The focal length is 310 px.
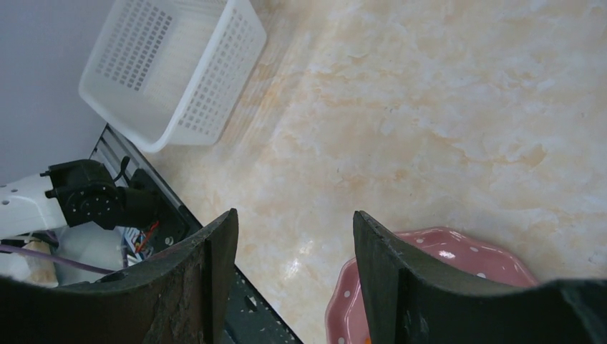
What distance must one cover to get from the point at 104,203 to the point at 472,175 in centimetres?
45.2

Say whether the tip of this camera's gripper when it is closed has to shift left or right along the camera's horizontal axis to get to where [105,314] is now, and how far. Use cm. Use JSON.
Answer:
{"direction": "left", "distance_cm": 2.7}

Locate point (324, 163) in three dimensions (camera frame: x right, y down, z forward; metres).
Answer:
(0.025, -0.013, 0.370)

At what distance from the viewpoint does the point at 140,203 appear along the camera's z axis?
0.480 metres

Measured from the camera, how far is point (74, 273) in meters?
0.626

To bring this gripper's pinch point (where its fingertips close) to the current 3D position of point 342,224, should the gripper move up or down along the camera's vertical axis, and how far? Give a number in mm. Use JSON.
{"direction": "down", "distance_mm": 35}

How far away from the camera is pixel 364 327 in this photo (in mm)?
295

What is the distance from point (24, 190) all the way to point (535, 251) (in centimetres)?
55.7

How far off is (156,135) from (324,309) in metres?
0.327

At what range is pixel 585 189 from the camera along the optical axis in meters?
0.237

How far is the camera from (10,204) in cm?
37.0

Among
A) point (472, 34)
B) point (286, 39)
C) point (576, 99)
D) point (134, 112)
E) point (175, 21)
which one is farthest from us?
point (175, 21)

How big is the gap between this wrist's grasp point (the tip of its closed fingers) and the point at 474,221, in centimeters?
20.0

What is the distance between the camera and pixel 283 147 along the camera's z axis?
1.345ft

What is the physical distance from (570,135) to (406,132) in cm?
13.4

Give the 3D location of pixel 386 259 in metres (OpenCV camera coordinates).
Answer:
(0.025, 0.026, 0.093)

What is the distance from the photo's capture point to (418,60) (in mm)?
335

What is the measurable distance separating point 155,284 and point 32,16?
0.711m

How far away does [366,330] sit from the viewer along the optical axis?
0.294 metres

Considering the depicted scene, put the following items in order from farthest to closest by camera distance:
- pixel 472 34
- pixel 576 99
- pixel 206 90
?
pixel 206 90, pixel 472 34, pixel 576 99

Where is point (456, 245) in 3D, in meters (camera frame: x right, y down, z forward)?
(0.131, 0.061, 0.263)

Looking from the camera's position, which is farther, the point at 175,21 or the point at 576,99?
the point at 175,21

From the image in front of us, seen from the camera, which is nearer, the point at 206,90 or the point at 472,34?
the point at 472,34

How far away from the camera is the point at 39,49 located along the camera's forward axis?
0.562 metres

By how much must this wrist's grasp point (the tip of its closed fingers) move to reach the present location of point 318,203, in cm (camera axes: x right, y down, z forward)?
(2.2, 1.4, 21.4)

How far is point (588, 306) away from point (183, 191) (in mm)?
520

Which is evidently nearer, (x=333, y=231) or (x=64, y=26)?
(x=333, y=231)
